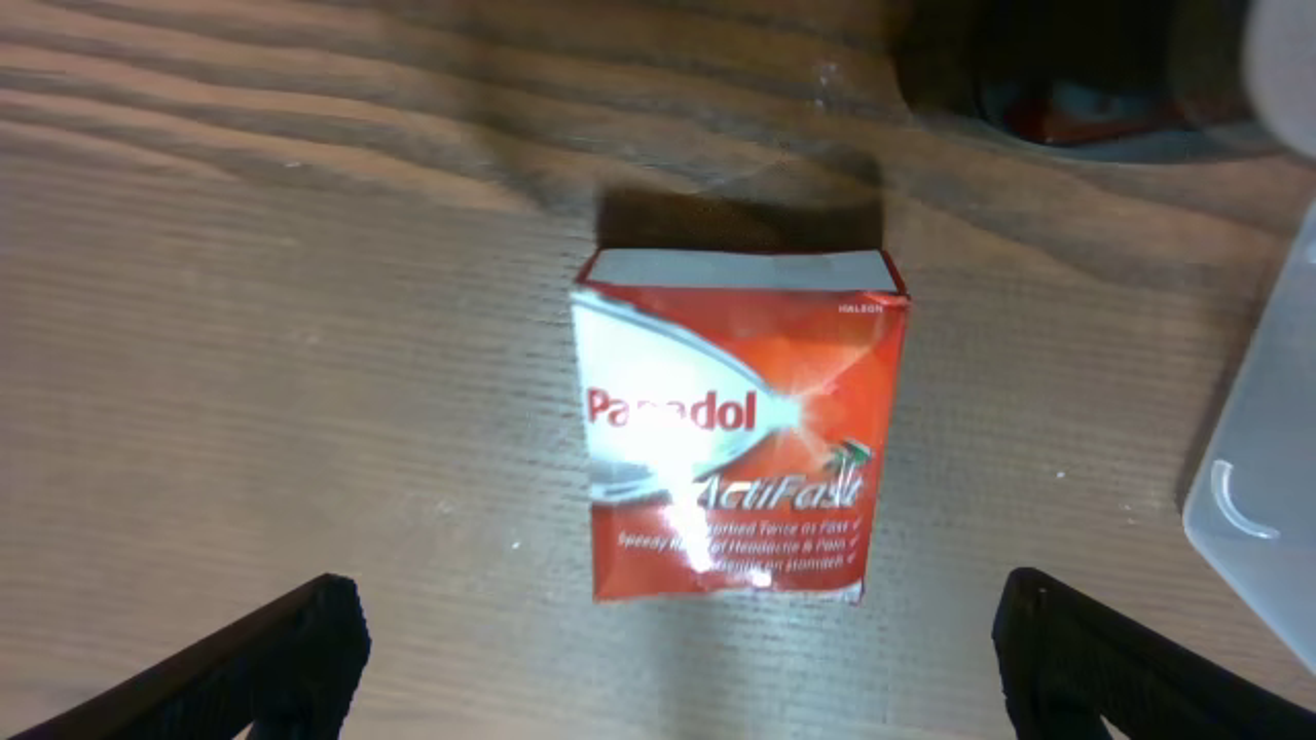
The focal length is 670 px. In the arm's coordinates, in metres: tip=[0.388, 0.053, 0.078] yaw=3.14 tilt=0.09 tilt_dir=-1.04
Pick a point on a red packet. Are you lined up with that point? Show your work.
Red packet: pixel (737, 346)
Spot straight below the gripper: (670, 432)
Error right in the picture ≈ 0.014 m
Error up in the picture ≈ 0.020 m
Picture right, in the arm's axes = (cos(yaw), sin(yaw)) = (cos(3.14), sin(3.14)) = (-1.000, 0.002)
Picture up, in the arm's axes = (-sin(yaw), cos(yaw)) = (-0.002, -1.000)
Move = error right × picture right + error up × picture up = 0.014 × (-1.000, 0.002) + 0.020 × (-0.002, -1.000) = (-0.014, -0.020) m
Goal = tip + move = (0.388, 0.053) + (-0.014, -0.020) = (0.374, 0.033) m
Distance to move = √((-0.014)² + (-0.020)²) = 0.024 m
Lined up (within 0.02 m)? 0.024 ≥ 0.02, so no
